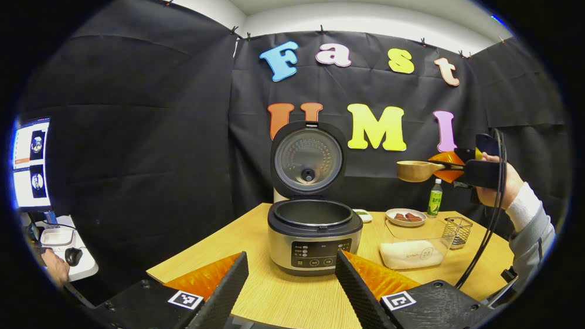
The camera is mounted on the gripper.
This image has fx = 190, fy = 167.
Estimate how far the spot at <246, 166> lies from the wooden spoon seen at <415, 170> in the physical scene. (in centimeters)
88.4 centimetres
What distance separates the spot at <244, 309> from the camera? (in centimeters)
That's 22.3 centimetres.
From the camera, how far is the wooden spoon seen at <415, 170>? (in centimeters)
Roughly 36.2 centimetres.
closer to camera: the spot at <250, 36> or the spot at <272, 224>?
The spot at <272, 224> sits closer.
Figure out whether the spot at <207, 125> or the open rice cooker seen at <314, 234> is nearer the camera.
The open rice cooker seen at <314, 234> is the nearer one.
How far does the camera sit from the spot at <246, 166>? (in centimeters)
The depth is 105.6 centimetres.
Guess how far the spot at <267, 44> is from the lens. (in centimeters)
Close to 105.0 centimetres.
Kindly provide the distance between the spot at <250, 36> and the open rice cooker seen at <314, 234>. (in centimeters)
I get 152.3 centimetres.
